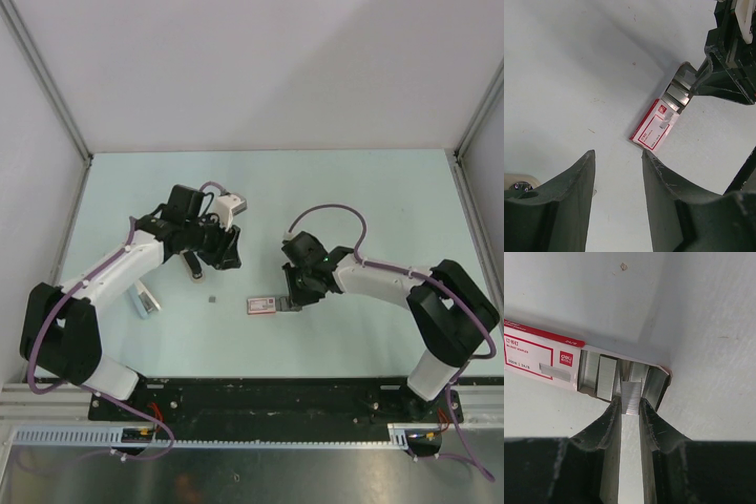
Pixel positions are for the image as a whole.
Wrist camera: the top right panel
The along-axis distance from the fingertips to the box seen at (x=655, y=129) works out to 8 cm.
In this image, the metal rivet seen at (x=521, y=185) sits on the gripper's left.
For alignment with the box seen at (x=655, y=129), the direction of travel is right.
